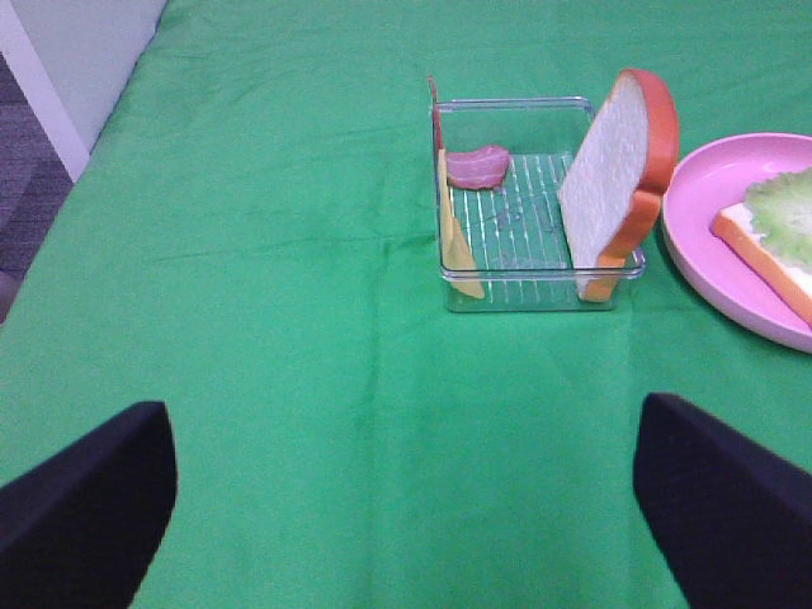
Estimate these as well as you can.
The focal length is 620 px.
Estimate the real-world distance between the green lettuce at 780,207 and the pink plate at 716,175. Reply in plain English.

Roughly 6.6 cm.

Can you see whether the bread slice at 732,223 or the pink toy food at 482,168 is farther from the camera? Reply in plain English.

My answer is the pink toy food.

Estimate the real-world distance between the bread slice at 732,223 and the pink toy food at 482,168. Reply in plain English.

approx 19.5 cm

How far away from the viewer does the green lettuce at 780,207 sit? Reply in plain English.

Somewhere near 45.8 cm.

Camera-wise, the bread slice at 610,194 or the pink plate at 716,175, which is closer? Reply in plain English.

The bread slice is closer to the camera.

